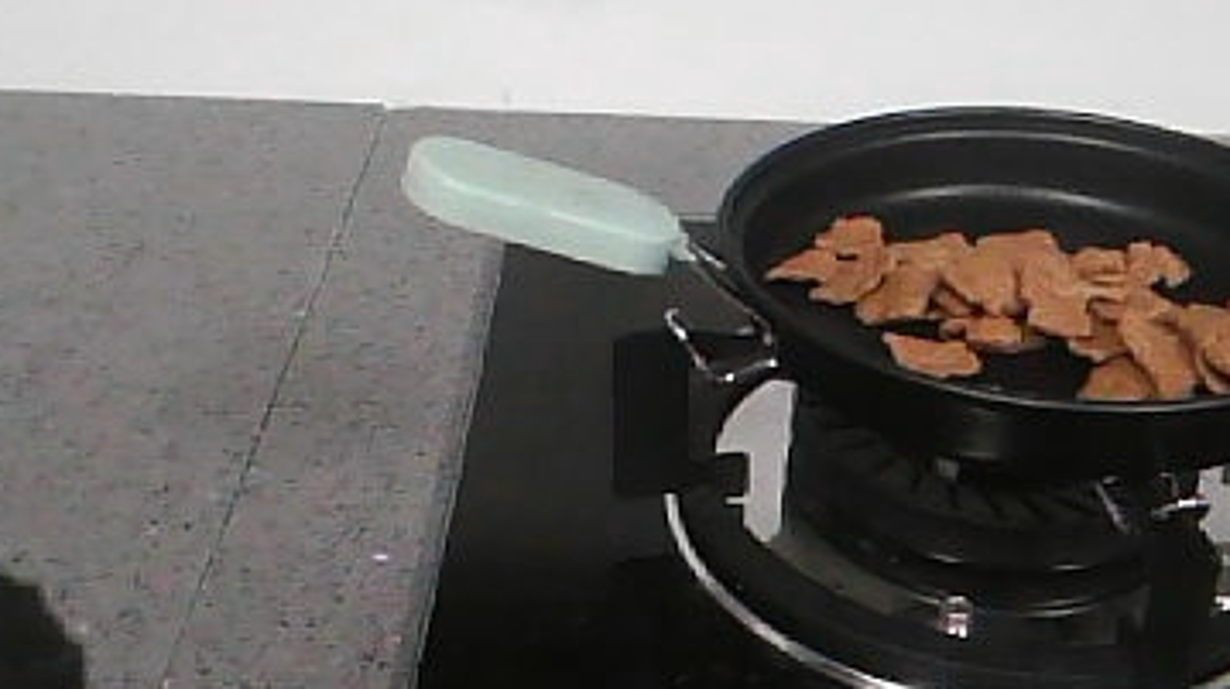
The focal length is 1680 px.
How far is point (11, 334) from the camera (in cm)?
53.3
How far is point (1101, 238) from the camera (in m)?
0.479
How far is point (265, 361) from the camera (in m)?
0.527
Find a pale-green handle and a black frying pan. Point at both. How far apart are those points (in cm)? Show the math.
Pale-green handle: at (477, 186), depth ≈ 37.0 cm
Black frying pan: at (1108, 183), depth ≈ 48.7 cm
Difference in the image plane ≈ 16.6 cm
Depth difference = 48.7 - 37.0 = 11.7 cm
Total distance = sqrt(difference in the image plane^2 + depth difference^2) = sqrt(16.6^2 + 11.7^2) = 20.3 cm
